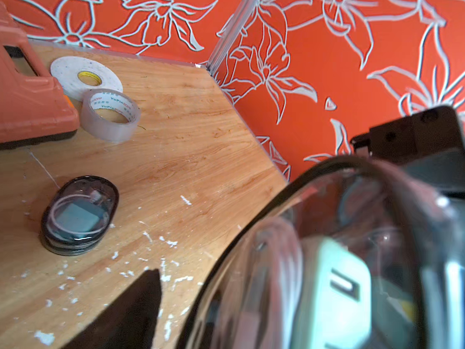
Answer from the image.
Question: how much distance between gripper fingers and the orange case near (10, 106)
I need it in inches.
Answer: The gap is 16.3 in.

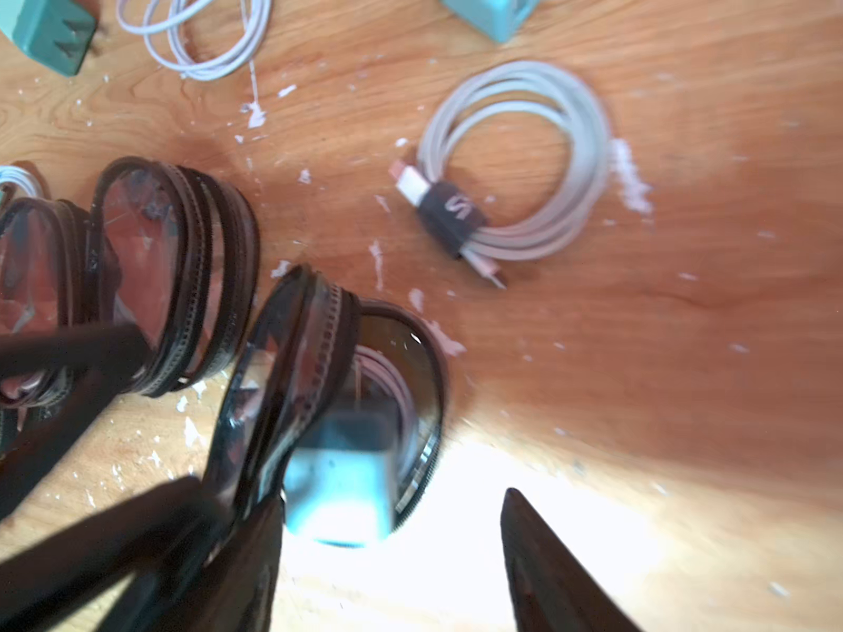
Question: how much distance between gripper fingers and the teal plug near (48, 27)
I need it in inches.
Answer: The gap is 12.3 in.

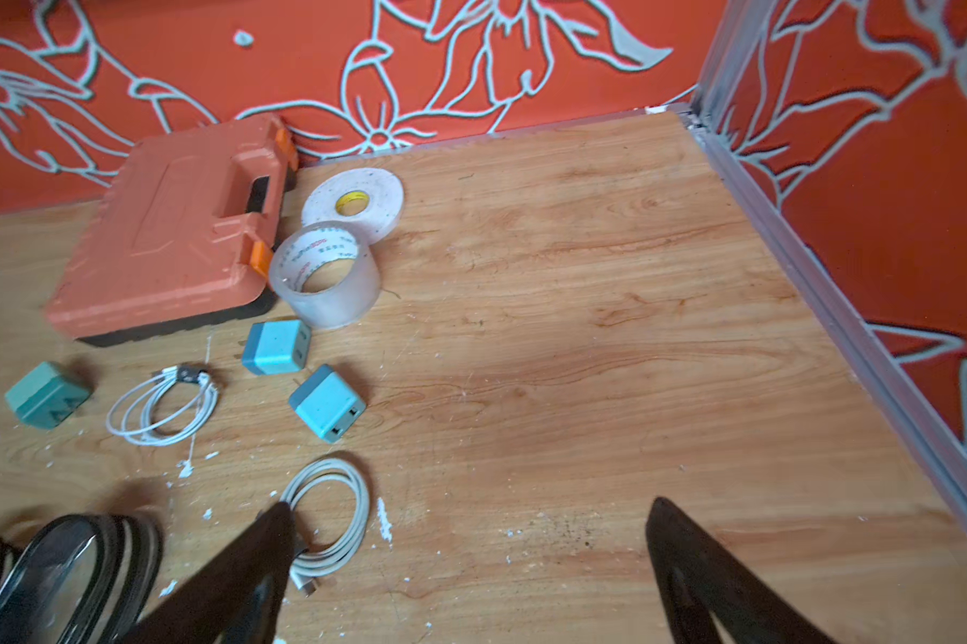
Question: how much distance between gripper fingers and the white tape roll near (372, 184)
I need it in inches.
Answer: The gap is 16.8 in.

